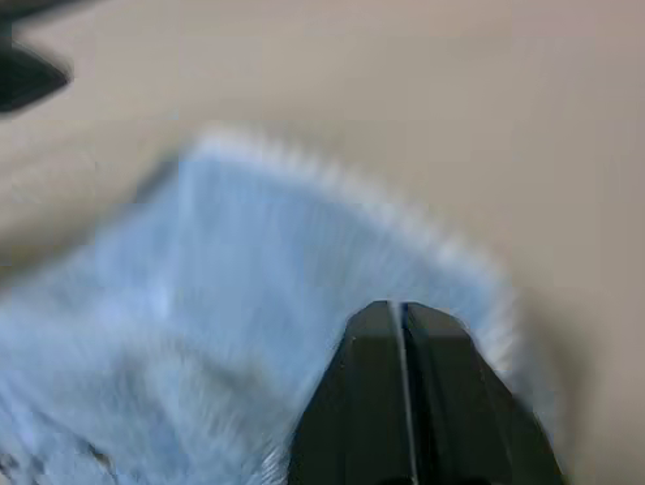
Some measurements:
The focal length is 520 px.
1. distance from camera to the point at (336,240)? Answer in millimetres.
The point at (336,240) appears at a camera distance of 141 mm.
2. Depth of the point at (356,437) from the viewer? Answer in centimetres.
Along the camera's viewing axis, the point at (356,437) is 6.0 cm out.
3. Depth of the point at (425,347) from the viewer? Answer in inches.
The distance between the lens and the point at (425,347) is 2.9 in.
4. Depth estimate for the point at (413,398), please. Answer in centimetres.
The depth of the point at (413,398) is 6.8 cm.
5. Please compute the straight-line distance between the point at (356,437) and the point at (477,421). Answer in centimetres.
A straight line from the point at (356,437) to the point at (477,421) would be 1.5 cm long.
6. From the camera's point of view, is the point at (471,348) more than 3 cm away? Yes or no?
Yes
